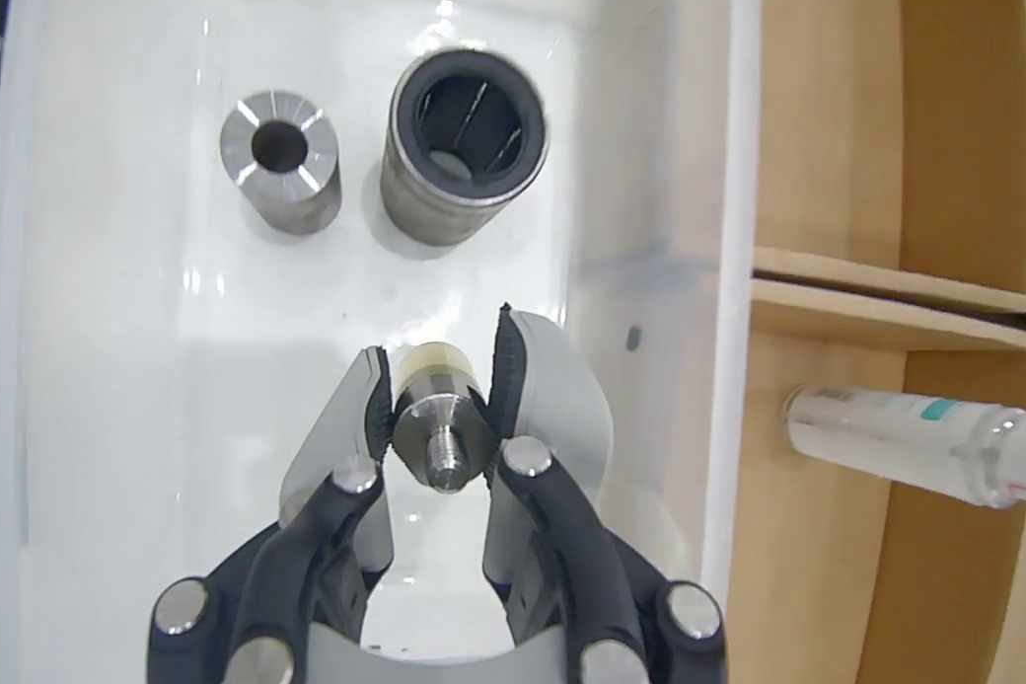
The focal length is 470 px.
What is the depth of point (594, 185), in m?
0.22
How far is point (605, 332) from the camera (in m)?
0.20
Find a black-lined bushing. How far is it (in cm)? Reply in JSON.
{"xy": [465, 145], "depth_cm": 19.1}
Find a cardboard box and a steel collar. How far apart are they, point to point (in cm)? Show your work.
Cardboard box: at (839, 589), depth: about 27.2 cm
Steel collar: at (279, 161), depth: about 16.7 cm
Difference across the image: about 36.3 cm
Depth difference = 27.2 - 16.7 = 10.5 cm
Straight-line distance = sqrt(difference across the image^2 + depth difference^2) = sqrt(36.3^2 + 10.5^2) = 37.8 cm
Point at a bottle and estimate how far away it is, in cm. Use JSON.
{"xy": [910, 431], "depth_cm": 19.0}
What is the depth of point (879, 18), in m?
0.26
